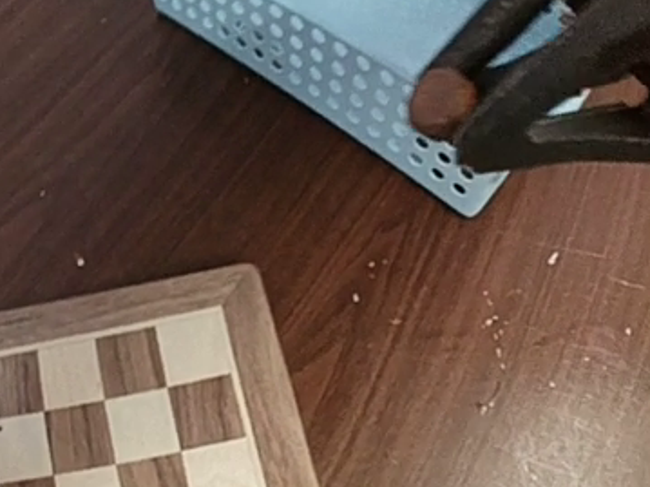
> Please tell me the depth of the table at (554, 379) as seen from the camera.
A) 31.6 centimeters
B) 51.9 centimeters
A
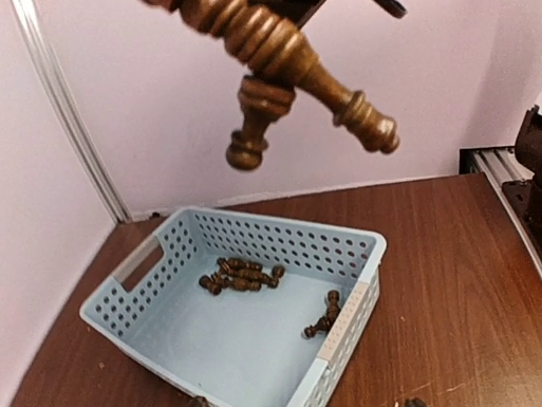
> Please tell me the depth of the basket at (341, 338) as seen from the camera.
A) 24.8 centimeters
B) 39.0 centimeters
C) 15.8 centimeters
A
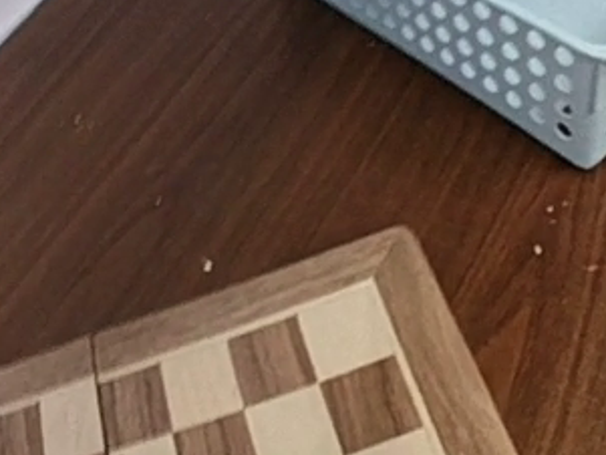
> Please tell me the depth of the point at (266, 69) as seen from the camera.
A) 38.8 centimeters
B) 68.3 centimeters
A
